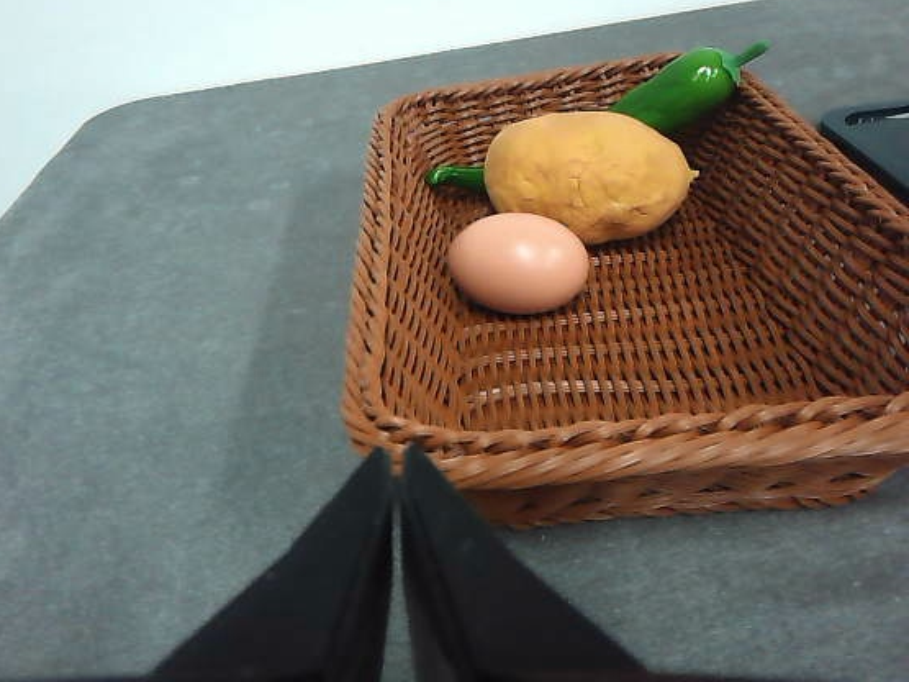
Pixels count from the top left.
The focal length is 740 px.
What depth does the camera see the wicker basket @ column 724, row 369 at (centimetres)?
28.3 cm
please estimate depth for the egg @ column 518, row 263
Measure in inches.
12.0 in
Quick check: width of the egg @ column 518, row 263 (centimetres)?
5.9 cm
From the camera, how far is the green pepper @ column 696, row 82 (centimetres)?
36.5 cm
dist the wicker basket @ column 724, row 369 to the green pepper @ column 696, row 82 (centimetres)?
15.6 cm
